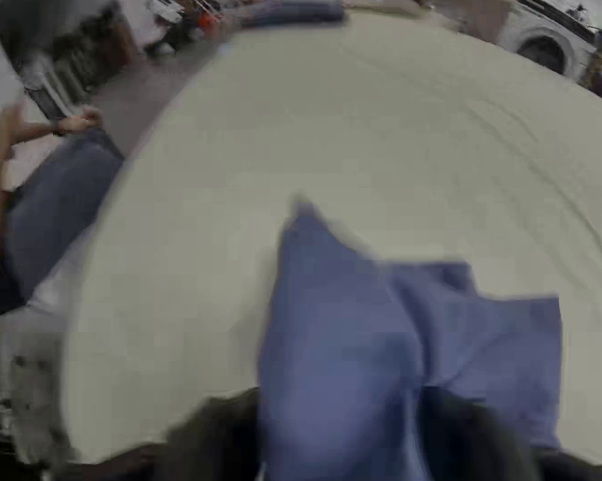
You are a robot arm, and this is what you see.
<question>Quick one: depth of the spot at pixel (207, 119)?
A: 16.9 cm
B: 32.4 cm</question>
<answer>B</answer>
<question>what depth is the spot at pixel (517, 82) at
A: 21.5 cm
B: 37.1 cm</question>
<answer>B</answer>
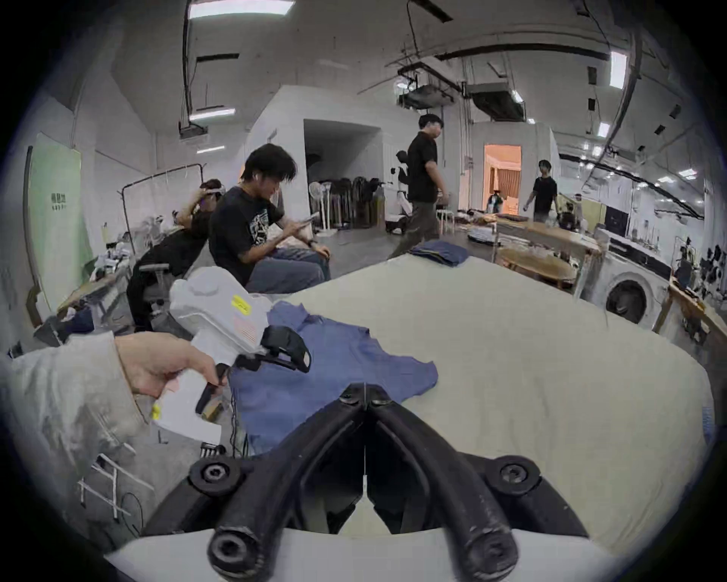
<question>Quick one: depth of the spot at pixel (498, 268)?
A: 91.8 cm
B: 196.1 cm
C: 418.8 cm</question>
<answer>A</answer>
<question>what depth is the spot at pixel (341, 235) at
A: 241.2 cm
B: 405.2 cm</question>
<answer>B</answer>
